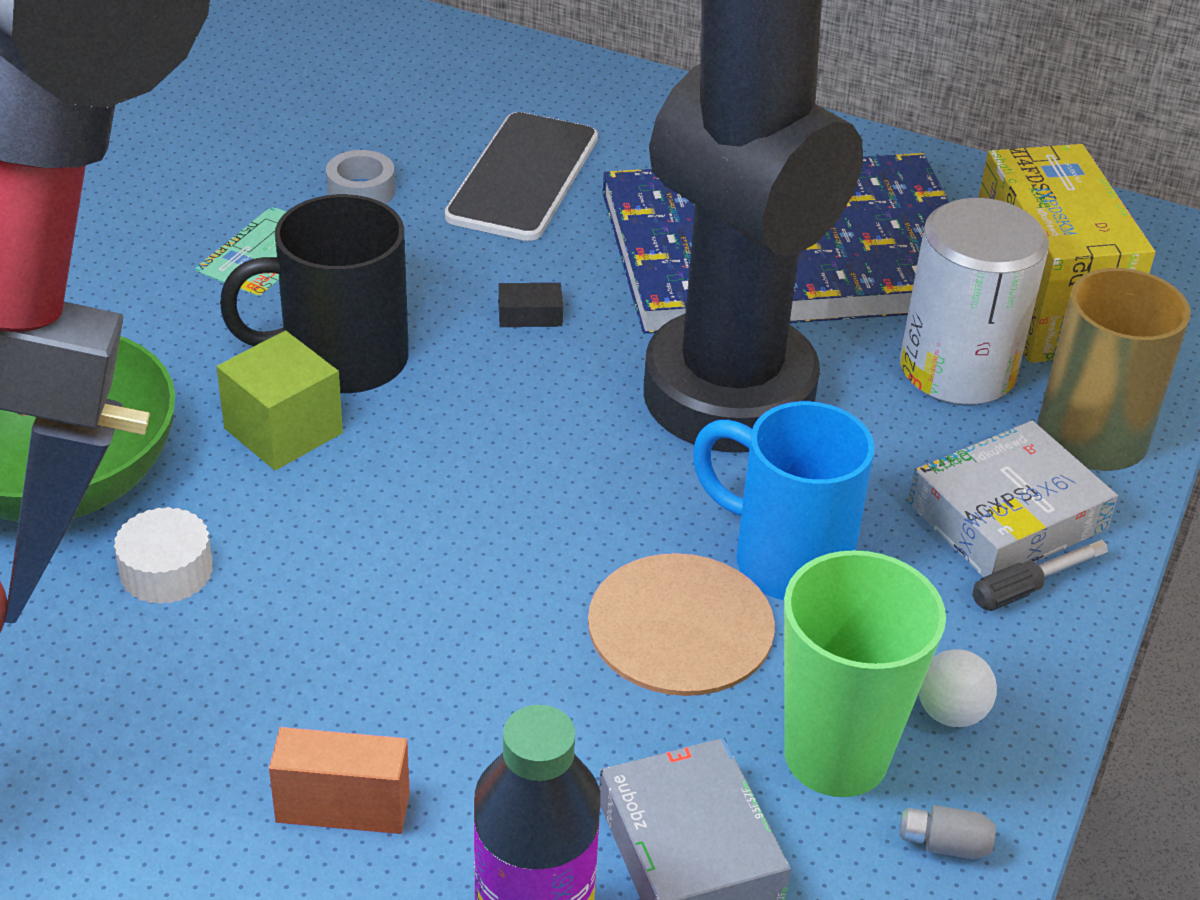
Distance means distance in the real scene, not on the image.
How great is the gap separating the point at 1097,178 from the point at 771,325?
0.898ft

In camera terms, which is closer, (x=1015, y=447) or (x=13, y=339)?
(x=13, y=339)

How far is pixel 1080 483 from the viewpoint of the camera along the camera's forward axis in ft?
3.546

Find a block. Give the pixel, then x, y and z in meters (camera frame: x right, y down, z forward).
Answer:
(530, 304), at (-0.044, -0.093, 1.204)

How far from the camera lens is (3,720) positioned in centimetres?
95.8

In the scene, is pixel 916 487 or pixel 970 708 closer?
pixel 970 708

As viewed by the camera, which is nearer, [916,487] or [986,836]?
[986,836]

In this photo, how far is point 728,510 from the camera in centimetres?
106.6

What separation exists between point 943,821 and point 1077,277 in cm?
40.5

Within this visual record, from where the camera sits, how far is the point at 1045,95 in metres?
1.429

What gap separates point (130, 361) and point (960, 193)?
0.599 metres

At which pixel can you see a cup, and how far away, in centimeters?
(844, 696), 88.0 centimeters

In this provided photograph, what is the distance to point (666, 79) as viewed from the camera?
4.746 ft

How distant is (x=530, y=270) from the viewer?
1.258 meters

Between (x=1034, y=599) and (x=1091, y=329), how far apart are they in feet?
0.521

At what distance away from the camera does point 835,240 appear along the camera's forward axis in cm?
126.5

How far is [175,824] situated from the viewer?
0.914 m

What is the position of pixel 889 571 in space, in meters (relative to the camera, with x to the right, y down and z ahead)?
(0.141, 0.059, 0.916)

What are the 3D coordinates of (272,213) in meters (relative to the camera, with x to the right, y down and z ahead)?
(-0.225, -0.162, 1.294)
